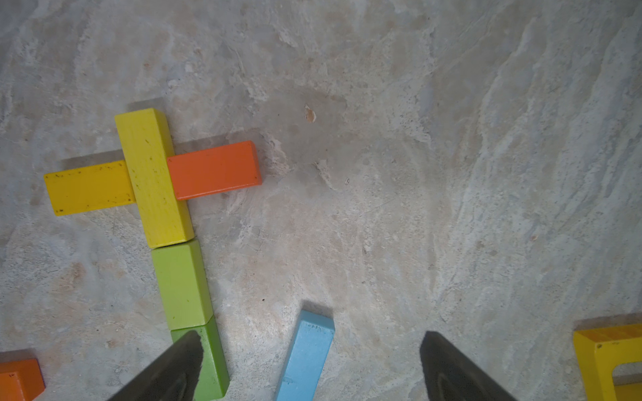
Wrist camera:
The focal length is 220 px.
Q: How long is the red-orange block near 213,170, as best you can tell?
A: 6.4 cm B: 2.8 cm C: 4.2 cm
A: A
Q: Give me the range from the camera to the yellow crossbar block near 88,187.
A: 4.9 cm B: 8.9 cm C: 16.3 cm
A: C
Q: Say the depth of the red-orange block near 213,170.
A: 16.1 cm B: 7.8 cm C: 1.8 cm D: 3.8 cm
A: A
